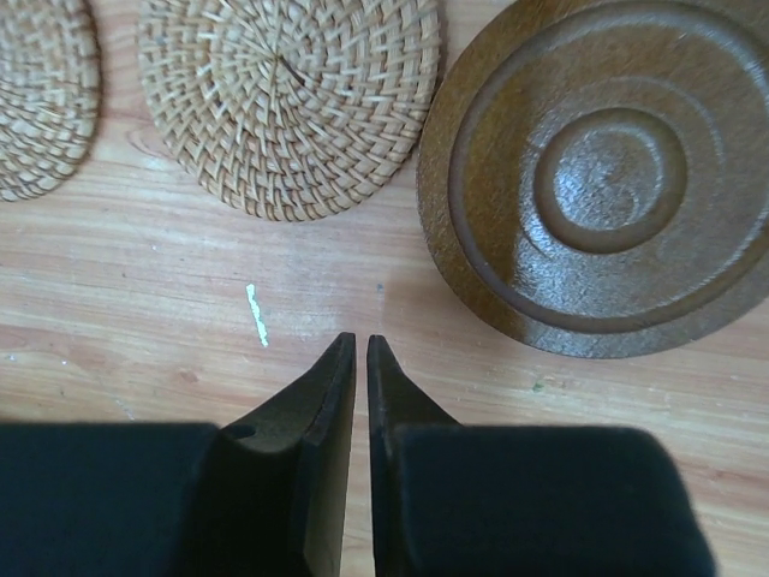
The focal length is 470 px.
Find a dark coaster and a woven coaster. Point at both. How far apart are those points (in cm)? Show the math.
Dark coaster: at (594, 162), depth ~ 13.3 cm
Woven coaster: at (292, 102), depth ~ 14.5 cm
Difference across the image ~ 9.1 cm
Depth difference = 14.5 - 13.3 = 1.2 cm
Distance = sqrt(difference across the image**2 + depth difference**2) = sqrt(9.1**2 + 1.2**2) = 9.2 cm
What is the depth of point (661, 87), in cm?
12.1
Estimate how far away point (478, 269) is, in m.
0.148
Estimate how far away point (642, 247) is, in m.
0.137
